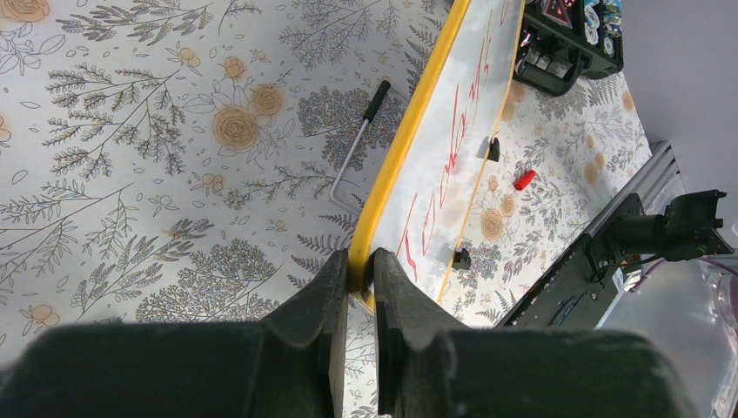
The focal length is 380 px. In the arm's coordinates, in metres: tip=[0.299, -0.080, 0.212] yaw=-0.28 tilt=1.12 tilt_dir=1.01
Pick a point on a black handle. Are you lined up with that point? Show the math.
Black handle: pixel (380, 93)
Spot straight below the gripper: (251, 267)
Offset right in the picture: about 0.124 m
Offset up in the picture: about 0.190 m
Picture right, in the arm's axes = (cos(yaw), sin(yaw)) = (cos(-0.28), sin(-0.28)) = (0.961, -0.276)
Picture up, in the arm's axes = (-sin(yaw), cos(yaw)) = (0.276, 0.961)
Move = offset right * picture right + offset up * picture up = 0.124 * (0.961, -0.276) + 0.190 * (0.276, 0.961) = (0.172, 0.148) m
New position = tip + move = (0.299, -0.080) + (0.172, 0.148) = (0.471, 0.068) m
Length of the move = sqrt(0.172^2 + 0.148^2) = 0.227 m
Lined up (within 0.02 m)? 0.227 >= 0.02, so no
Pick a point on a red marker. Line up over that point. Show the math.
Red marker: pixel (526, 178)
Spot straight below the gripper: (251, 267)
Offset right in the picture: about 0.363 m
Offset up in the picture: about 0.127 m
Picture right, in the arm's axes = (cos(yaw), sin(yaw)) = (cos(-0.28), sin(-0.28)) = (0.961, -0.276)
Picture up, in the arm's axes = (-sin(yaw), cos(yaw)) = (0.276, 0.961)
Move = offset right * picture right + offset up * picture up = 0.363 * (0.961, -0.276) + 0.127 * (0.276, 0.961) = (0.384, 0.022) m
New position = tip + move = (0.299, -0.080) + (0.384, 0.022) = (0.683, -0.058) m
Length of the move = sqrt(0.384^2 + 0.022^2) = 0.385 m
Lined up already (within 0.02 m)? 0.385 >= 0.02, so no
